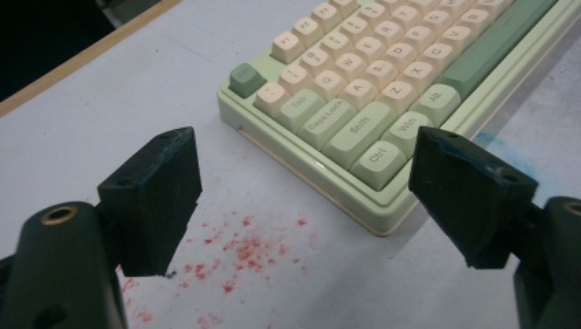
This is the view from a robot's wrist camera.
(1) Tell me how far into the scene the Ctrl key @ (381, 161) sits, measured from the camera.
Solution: Approximately 5.4 inches
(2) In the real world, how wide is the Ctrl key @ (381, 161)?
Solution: Approximately 0.9 inches
